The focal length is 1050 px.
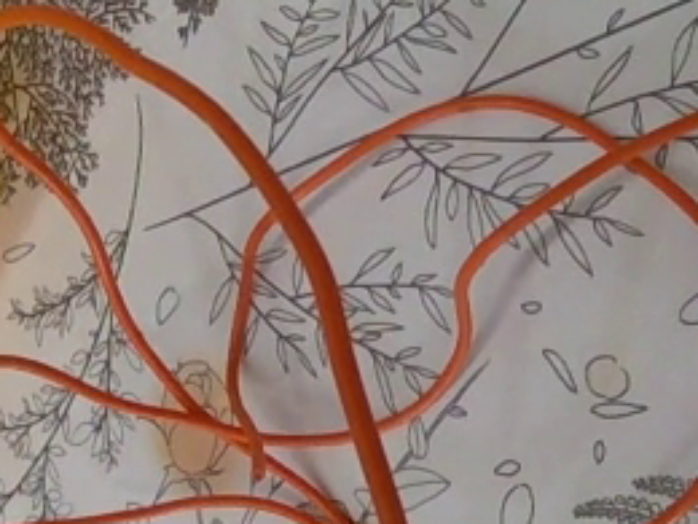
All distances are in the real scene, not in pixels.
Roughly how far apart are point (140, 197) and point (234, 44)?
3.2cm

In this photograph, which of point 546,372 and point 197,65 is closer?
point 546,372

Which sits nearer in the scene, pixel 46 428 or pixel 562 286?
pixel 562 286

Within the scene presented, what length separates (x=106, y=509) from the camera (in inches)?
7.49

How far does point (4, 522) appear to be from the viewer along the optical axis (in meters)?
0.207

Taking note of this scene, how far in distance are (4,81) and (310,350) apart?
0.085 m

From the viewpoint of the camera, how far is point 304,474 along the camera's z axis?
16.4 centimetres

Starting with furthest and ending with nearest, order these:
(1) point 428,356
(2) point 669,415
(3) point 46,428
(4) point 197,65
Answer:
(3) point 46,428 → (4) point 197,65 → (1) point 428,356 → (2) point 669,415

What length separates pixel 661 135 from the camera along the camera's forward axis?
12.8 centimetres

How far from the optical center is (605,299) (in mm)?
134

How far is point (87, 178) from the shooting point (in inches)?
7.46

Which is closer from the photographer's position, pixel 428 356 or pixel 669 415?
pixel 669 415

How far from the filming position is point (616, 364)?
133 mm

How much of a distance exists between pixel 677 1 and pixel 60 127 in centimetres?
11.4

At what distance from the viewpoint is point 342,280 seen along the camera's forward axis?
158 mm

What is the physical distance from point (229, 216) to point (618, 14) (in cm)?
7.1

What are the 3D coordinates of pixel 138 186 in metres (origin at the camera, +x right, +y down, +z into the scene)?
(-0.035, -0.013, 0.183)

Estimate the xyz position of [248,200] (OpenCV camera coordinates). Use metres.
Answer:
(-0.016, -0.010, 0.168)

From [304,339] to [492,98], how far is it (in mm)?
48

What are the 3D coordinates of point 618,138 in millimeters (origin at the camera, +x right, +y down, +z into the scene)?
(35, -16, 132)

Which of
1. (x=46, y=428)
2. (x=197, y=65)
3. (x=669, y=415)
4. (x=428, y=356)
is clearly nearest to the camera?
(x=669, y=415)

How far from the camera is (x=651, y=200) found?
13.0 centimetres

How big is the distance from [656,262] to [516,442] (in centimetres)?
3.2
